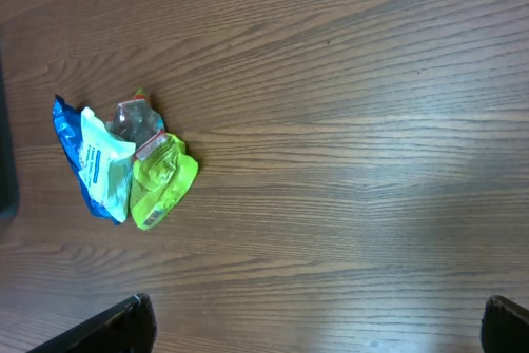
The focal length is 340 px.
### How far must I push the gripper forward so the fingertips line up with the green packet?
About 32.9 cm.

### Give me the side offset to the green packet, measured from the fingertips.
Left by 19.5 cm.

